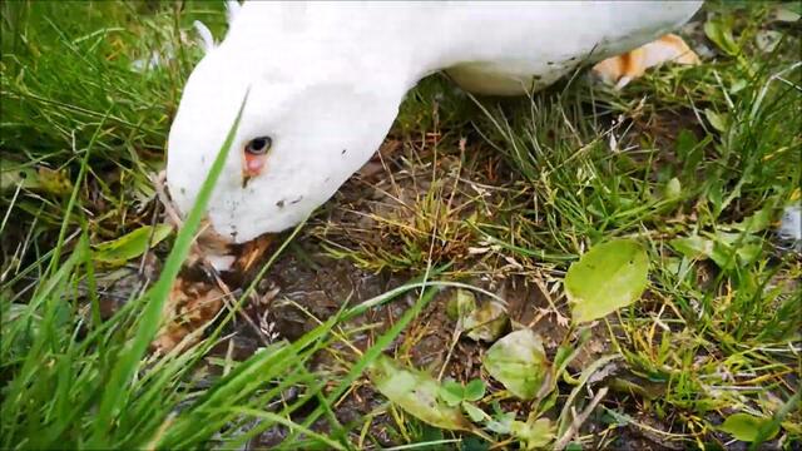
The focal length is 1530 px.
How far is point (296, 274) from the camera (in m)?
0.513
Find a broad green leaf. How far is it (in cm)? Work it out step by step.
Pixel: (416, 395)
Edge pixels: (371, 365), (469, 430)
Size in pixels = sqrt((469 - 371)^2 + (430 - 365)^2) = 118 px
Physical size ≈ 3.5 cm
Depth = focal length * physical size / size in pixels = 1530 * 3.5 / 118 = 45.4 cm
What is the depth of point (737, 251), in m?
0.508
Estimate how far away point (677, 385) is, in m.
0.471
